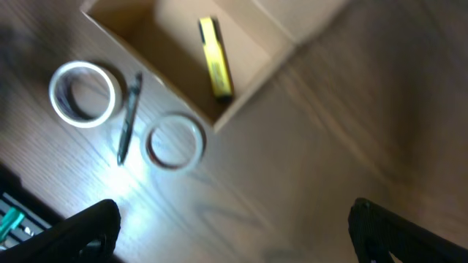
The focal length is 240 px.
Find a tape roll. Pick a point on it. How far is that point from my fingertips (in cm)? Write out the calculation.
Where the fingertips would meet: pixel (231, 217), depth ≈ 9.5 cm
Tape roll: pixel (77, 119), depth ≈ 34.8 cm
Ahead = object depth - fingertip depth = 34.8 - 9.5 = 25.3 cm
Right of the fingertips ≈ -22.9 cm
Down from the fingertips ≈ -5.1 cm
Distance = √(ahead² + right² + down²) = √(25.3² + (-22.9)² + (-5.1)²) = 34.5 cm
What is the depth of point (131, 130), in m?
0.36
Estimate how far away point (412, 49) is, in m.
0.36
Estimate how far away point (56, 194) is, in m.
0.38
